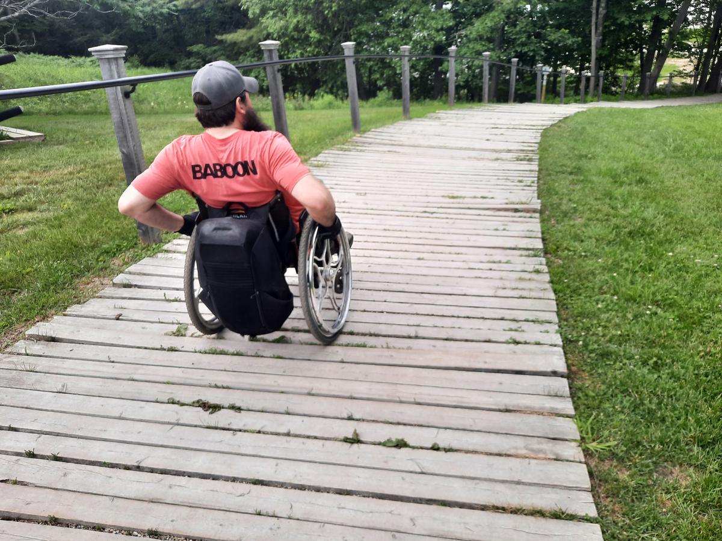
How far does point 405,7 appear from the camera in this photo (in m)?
23.5

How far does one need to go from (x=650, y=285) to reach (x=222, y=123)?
2.69 m

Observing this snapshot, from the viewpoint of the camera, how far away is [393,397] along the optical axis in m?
2.67

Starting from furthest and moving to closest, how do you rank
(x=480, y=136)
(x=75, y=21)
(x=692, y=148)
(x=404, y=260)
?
1. (x=75, y=21)
2. (x=480, y=136)
3. (x=692, y=148)
4. (x=404, y=260)

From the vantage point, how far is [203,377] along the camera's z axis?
284 centimetres

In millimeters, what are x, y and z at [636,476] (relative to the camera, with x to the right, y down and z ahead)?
(1000, 747, 2191)

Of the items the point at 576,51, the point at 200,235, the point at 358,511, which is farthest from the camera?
the point at 576,51

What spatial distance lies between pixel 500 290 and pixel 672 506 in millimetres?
1767

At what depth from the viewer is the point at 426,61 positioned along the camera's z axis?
2561cm

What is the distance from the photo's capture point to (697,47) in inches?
1166

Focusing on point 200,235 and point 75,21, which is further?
point 75,21

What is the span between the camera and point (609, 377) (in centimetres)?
278

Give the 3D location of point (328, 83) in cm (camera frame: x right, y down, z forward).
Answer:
(-141, -804, 2592)

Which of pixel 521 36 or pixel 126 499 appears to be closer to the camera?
pixel 126 499

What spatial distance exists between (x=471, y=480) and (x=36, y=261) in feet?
11.2

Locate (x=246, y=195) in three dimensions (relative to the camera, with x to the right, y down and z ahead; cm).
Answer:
(-49, -32, 259)

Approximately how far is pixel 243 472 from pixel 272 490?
16cm

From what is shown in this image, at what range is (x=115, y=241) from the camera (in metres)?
4.52

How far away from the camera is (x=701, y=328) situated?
3.18 meters

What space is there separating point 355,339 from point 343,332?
0.34 feet

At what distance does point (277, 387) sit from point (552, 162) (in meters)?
5.34

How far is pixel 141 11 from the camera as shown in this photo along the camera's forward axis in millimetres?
24594

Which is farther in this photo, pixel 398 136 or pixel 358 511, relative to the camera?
pixel 398 136
